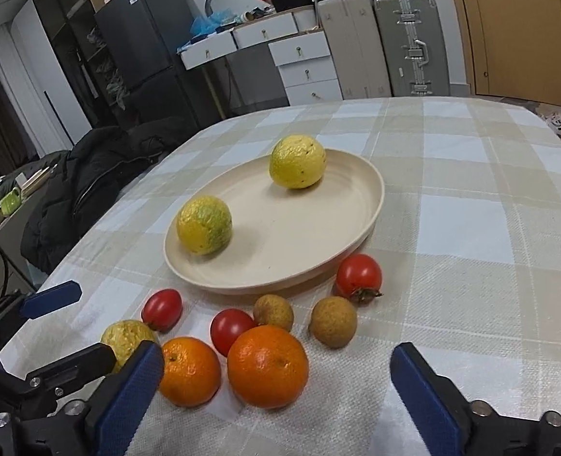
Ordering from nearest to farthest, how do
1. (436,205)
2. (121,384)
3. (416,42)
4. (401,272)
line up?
(121,384) → (401,272) → (436,205) → (416,42)

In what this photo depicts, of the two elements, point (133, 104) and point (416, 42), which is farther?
point (133, 104)

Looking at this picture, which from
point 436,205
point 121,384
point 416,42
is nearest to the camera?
point 121,384

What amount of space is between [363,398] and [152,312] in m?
0.171

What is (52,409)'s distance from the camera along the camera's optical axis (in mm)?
94

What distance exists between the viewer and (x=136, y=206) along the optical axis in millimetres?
481

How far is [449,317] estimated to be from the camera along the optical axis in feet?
0.562

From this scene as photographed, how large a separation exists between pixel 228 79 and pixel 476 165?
99.10 inches

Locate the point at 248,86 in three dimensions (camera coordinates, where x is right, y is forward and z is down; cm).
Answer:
(-27.7, 240.6, -125.8)

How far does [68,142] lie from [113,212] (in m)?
3.710

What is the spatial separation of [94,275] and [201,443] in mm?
295

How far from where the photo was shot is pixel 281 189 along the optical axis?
0.348m

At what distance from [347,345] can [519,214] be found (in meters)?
0.216

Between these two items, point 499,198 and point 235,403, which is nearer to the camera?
point 235,403

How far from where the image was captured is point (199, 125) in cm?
237.5

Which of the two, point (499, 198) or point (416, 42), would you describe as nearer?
point (499, 198)

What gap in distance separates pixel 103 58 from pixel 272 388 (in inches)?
131.64

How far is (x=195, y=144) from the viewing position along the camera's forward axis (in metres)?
0.675

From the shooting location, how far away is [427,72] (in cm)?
157.9

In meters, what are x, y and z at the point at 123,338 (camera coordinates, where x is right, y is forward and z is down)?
(-0.102, 0.163, 0.069)

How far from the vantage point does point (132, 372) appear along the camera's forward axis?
8.1cm

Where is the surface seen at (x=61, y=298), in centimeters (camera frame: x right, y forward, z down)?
(-18.2, 19.3, 5.2)

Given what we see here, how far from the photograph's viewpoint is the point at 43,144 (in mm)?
2805
